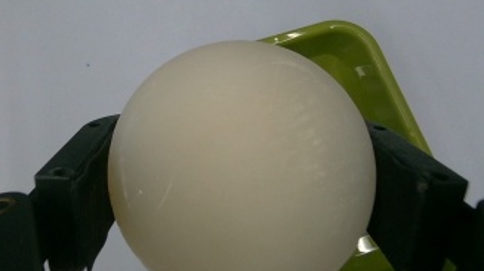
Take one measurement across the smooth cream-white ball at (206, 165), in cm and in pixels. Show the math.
Physical size: about 6.4 cm
Edge pixels: (108, 165), (373, 165)
Size in the image = 373 - 108 = 265 px
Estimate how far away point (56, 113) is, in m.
0.199
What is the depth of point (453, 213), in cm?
6.5
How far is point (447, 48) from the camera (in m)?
0.190
